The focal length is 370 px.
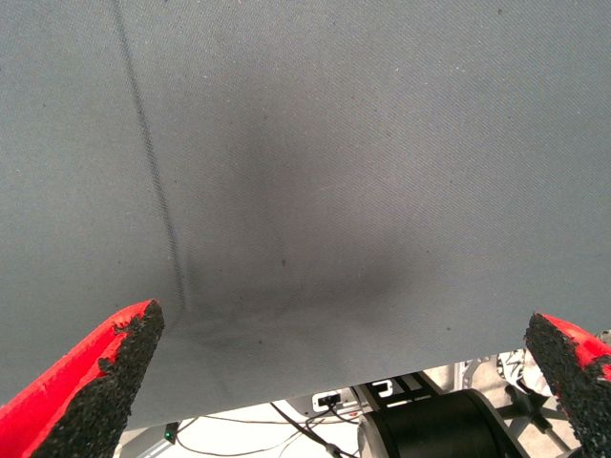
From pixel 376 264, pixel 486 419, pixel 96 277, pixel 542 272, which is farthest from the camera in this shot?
pixel 486 419

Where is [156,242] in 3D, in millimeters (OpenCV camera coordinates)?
(-67, 4, 160)

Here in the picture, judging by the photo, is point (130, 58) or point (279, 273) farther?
point (279, 273)

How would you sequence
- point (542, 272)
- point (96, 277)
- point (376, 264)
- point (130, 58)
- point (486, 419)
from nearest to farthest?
point (130, 58)
point (96, 277)
point (376, 264)
point (542, 272)
point (486, 419)

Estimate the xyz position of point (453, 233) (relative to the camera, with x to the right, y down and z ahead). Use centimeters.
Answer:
(7.2, 0.0, 18.9)

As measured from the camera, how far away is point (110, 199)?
15.0 cm

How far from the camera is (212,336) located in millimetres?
181

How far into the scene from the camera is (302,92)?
0.151 metres

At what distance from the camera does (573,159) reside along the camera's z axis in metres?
0.188

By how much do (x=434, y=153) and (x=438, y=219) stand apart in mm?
34

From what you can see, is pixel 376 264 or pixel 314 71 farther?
pixel 376 264

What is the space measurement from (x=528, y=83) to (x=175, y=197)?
0.548 ft

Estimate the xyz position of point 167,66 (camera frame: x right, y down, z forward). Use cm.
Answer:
(-5.4, -6.2, 13.8)

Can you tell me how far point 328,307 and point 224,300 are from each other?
0.170 ft

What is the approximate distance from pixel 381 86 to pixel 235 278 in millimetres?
107

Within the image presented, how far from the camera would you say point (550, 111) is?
177 millimetres

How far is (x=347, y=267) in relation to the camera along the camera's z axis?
0.183 metres

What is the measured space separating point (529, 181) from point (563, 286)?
74 mm

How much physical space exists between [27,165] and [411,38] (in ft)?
0.527

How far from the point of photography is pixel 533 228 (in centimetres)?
19.8

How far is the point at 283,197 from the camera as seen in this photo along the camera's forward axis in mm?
165

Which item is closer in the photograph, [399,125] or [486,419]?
[399,125]

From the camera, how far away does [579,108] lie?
17.9 centimetres
